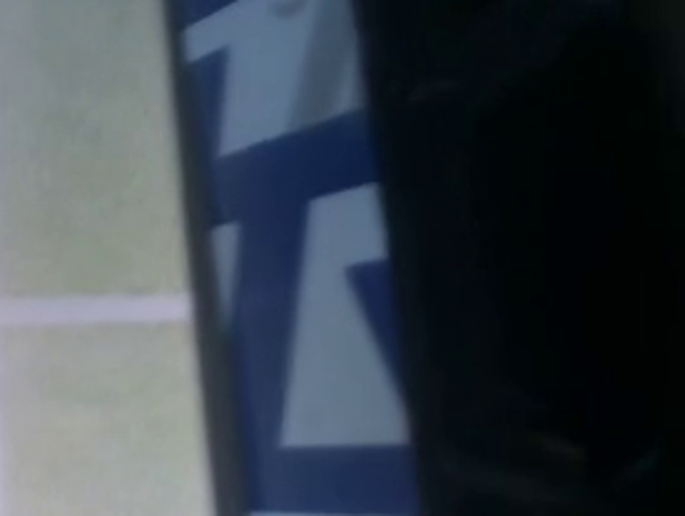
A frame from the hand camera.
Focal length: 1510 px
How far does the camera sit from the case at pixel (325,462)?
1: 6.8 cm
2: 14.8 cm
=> 2: 14.8 cm
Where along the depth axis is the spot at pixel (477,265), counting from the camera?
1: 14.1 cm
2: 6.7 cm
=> 1: 14.1 cm
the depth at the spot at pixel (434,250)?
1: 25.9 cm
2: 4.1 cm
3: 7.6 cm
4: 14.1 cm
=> 4: 14.1 cm
